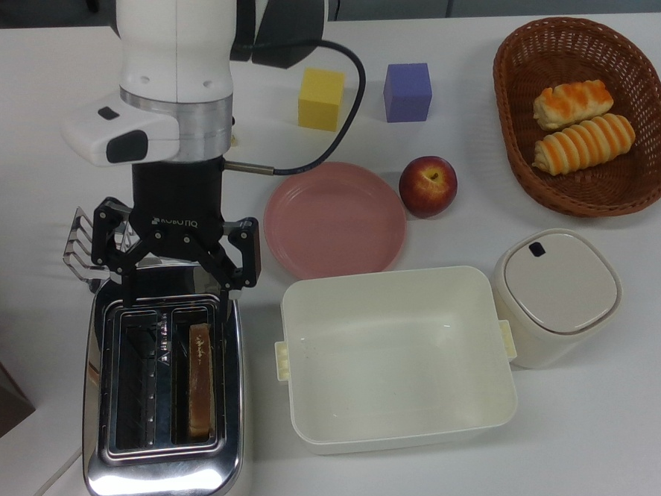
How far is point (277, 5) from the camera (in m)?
0.550
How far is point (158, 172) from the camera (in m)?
0.529
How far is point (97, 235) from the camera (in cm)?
59.1
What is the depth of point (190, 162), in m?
0.551
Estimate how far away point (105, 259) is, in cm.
60.2
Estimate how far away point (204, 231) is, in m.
0.580
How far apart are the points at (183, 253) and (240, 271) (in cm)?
5.4
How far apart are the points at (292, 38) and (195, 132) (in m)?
0.130
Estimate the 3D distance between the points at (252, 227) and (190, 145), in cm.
10.2
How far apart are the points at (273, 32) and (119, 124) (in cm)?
16.3
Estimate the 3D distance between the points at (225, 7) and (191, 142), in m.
0.102
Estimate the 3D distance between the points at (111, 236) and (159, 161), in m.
0.102
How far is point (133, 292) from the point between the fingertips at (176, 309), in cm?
4.5
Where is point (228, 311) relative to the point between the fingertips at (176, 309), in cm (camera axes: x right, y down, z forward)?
5.1, 0.1, -1.3
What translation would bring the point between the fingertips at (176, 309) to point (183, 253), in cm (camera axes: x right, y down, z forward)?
1.5, -5.3, -4.3
